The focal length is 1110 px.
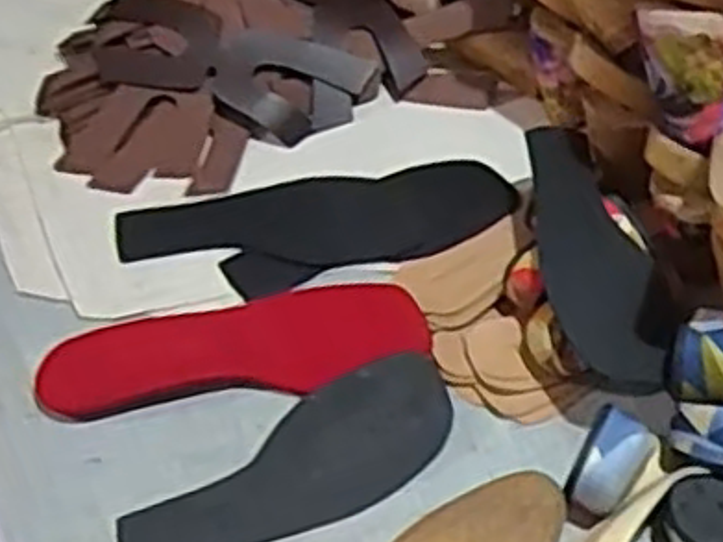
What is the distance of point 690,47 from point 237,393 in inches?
13.93

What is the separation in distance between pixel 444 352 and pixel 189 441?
0.171 meters

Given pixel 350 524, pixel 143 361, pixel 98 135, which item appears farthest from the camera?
pixel 98 135

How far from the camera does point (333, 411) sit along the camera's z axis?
709 mm

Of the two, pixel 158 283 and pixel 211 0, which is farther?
pixel 211 0

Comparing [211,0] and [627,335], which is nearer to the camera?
[627,335]

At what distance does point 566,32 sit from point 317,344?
0.949ft

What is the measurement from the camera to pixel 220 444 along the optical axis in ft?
2.320

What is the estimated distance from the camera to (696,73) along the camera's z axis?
648mm

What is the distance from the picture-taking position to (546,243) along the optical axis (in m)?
0.745

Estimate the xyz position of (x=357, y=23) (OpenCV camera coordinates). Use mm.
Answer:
(-2, -203, 926)

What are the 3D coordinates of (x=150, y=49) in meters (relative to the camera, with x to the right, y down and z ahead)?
(-0.160, -0.172, 0.897)

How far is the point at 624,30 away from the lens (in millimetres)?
738

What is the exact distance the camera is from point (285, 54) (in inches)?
35.25

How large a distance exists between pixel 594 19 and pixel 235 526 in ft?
1.338

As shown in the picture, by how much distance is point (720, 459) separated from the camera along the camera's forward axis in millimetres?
626

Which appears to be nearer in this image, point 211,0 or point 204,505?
point 204,505

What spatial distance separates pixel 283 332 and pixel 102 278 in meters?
0.137

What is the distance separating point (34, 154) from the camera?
874mm

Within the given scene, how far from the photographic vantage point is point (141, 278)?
792mm

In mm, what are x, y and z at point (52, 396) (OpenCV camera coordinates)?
(-189, 78, 730)

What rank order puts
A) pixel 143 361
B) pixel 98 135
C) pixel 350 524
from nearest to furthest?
pixel 350 524
pixel 143 361
pixel 98 135

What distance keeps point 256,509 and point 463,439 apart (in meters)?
0.131
